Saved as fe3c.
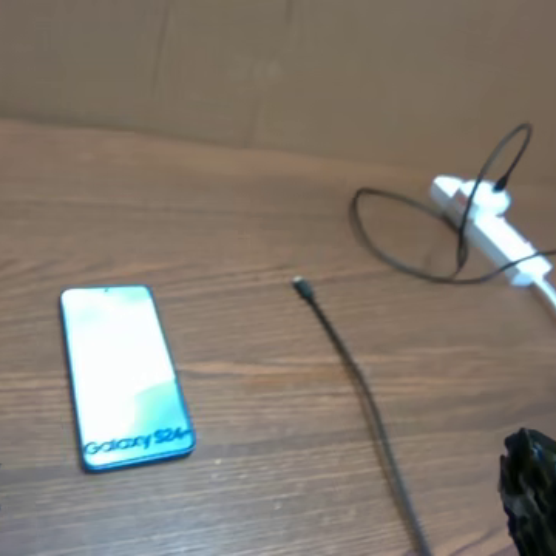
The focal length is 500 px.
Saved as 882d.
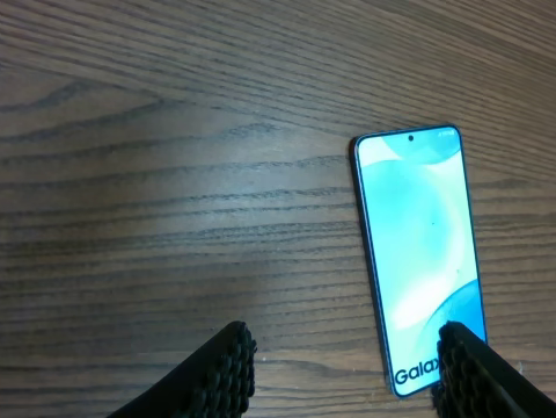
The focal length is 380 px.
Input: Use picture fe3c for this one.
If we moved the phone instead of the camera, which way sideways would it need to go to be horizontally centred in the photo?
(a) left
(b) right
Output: (b) right
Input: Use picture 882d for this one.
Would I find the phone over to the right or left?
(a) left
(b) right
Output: (b) right
